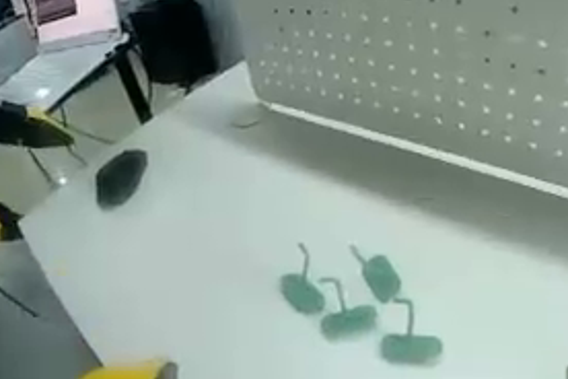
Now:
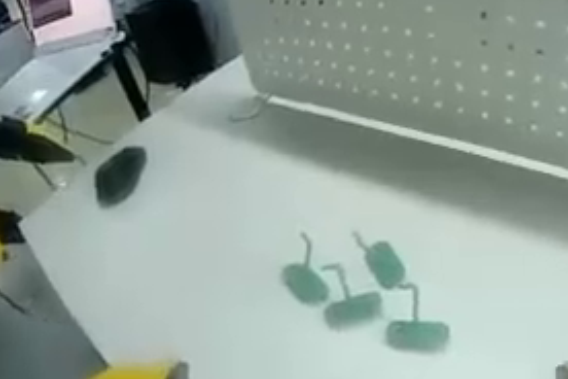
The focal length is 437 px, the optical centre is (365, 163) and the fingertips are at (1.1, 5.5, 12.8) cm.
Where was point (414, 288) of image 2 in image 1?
[409, 302]
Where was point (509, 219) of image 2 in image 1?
[507, 237]
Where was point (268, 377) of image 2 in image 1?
out of view
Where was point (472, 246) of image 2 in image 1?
[468, 262]
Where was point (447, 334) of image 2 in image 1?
[440, 349]
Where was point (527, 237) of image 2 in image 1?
[524, 255]
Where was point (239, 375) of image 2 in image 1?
out of view
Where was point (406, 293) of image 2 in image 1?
[401, 307]
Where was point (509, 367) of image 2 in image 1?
out of view
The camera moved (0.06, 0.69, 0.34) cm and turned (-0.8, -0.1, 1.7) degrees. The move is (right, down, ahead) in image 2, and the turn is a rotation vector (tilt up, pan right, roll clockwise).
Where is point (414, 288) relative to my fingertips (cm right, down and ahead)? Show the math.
In image 1: (409, 302)
Lens distortion: small
Corrected for the turn = (409, 302) rotated by (0.8, 0.1, -1.7) degrees = (414, 294)
Parallax in y = 294 - 288 = 6 px, too small to triangulate
Estimated depth ~ 33.1 cm
Right of the camera ~ 3.8 cm
Down from the camera ~ 9.8 cm
From the fingertips = (right, down, depth) - fingertips = (3.8, 9.8, 33.1) - (1.1, 5.5, 12.8) = (2.7, 4.3, 20.3) cm
Is that point where the fingertips would close? no
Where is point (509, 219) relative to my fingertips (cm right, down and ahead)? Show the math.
In image 1: (507, 237)
Lens distortion: small
Corrected for the turn = (507, 237) rotated by (0.8, 0.1, -1.7) degrees = (510, 227)
Parallax in y = 227 - 219 = 8 px, too small to triangulate
Estimated depth ~ 37.0 cm
Right of the camera ~ 12.7 cm
Down from the camera ~ 5.0 cm
From the fingertips = (right, down, depth) - fingertips = (12.7, 5.0, 37.0) - (1.1, 5.5, 12.8) = (11.6, -0.5, 24.2) cm
Is that point where the fingertips would close? no
